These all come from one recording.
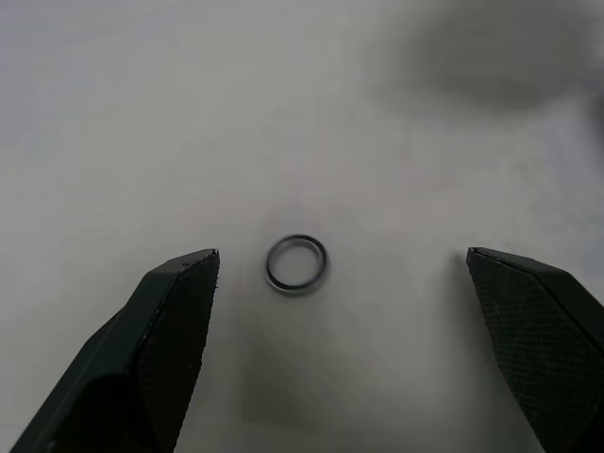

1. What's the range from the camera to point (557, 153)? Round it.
5 in, roughly.
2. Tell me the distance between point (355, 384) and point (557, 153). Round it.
The distance is about 4 in.
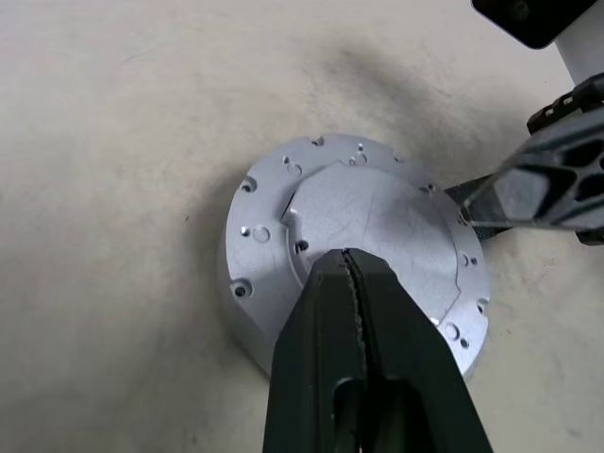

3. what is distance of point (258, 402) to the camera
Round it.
Close to 4 in.
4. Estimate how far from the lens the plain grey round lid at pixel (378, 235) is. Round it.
Depth: 5 in.
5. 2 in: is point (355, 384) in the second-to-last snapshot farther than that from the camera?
Yep.
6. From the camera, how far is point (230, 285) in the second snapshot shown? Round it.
Approximately 4 in.
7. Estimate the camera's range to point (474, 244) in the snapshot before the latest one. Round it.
That's 4 in.
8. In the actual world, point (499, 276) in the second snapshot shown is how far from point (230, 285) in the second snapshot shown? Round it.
About 5 in.
